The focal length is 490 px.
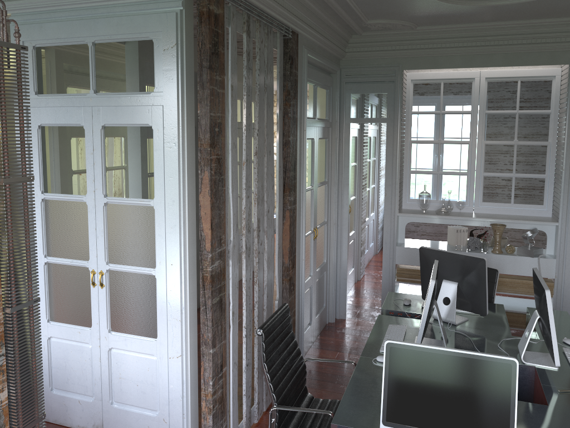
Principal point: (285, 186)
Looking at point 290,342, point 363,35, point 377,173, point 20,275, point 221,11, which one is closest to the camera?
point 20,275

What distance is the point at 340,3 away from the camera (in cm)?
371

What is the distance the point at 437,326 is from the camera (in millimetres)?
3325

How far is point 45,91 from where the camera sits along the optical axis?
10.5 ft

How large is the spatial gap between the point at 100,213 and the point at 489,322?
271 cm

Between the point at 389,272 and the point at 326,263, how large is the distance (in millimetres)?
675

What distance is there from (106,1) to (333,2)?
5.33 ft

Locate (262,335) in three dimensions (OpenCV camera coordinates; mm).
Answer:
(-116, 766, 2539)

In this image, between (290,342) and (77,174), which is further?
(77,174)

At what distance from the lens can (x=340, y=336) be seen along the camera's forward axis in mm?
4937

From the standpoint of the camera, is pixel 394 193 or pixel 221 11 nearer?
pixel 221 11

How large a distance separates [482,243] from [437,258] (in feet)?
5.46

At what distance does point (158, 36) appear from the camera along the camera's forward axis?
2.86m

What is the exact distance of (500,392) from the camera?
180 cm

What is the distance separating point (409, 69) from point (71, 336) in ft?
12.5

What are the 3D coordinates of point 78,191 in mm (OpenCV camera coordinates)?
(-1331, 32, 3180)

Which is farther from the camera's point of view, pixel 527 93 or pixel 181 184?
pixel 527 93

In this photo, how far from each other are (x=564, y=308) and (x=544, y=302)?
2.47 meters

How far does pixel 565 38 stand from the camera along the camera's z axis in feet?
14.4

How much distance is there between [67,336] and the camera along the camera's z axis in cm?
331

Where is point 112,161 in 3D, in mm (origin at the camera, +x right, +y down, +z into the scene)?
(-1073, -153, 3070)

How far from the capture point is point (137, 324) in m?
3.13

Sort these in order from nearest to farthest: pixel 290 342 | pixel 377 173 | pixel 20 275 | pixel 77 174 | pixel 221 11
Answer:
pixel 20 275 < pixel 221 11 < pixel 290 342 < pixel 77 174 < pixel 377 173
